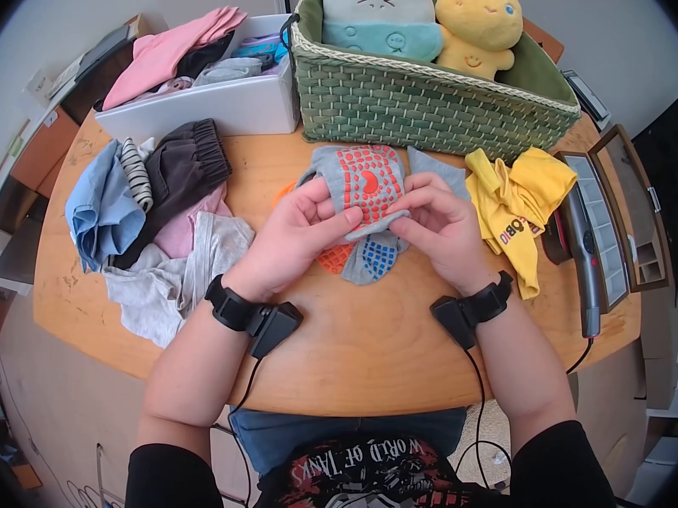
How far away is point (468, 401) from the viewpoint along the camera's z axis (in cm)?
28.5

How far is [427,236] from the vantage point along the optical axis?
0.24 metres

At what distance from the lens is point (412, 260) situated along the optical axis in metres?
0.32

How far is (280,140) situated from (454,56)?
34.7 cm

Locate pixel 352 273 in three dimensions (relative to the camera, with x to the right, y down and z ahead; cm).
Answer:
(1.5, 2.3, 30.2)

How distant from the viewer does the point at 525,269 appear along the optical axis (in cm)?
27.6

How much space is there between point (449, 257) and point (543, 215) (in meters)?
0.20

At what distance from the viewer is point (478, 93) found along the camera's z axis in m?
0.22

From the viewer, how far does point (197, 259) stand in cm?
27.4

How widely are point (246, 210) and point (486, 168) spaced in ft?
1.05

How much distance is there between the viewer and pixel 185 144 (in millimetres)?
282

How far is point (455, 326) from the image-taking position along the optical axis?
0.904ft

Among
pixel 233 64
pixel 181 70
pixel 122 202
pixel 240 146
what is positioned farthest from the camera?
pixel 240 146

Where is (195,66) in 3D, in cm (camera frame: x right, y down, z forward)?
(-19.5, -25.2, 24.4)

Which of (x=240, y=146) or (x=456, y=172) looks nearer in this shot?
(x=456, y=172)

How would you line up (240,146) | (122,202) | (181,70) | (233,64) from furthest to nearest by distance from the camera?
(240,146) > (233,64) > (181,70) > (122,202)

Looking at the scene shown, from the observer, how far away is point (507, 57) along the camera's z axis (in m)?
0.30

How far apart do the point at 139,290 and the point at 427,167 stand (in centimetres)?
39.3

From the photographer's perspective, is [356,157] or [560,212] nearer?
[356,157]

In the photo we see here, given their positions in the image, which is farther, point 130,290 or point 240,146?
point 240,146

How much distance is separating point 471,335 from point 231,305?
269 millimetres

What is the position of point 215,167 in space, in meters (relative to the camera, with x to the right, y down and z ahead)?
(-0.154, -0.107, 0.287)

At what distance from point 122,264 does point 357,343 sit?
33.0 cm
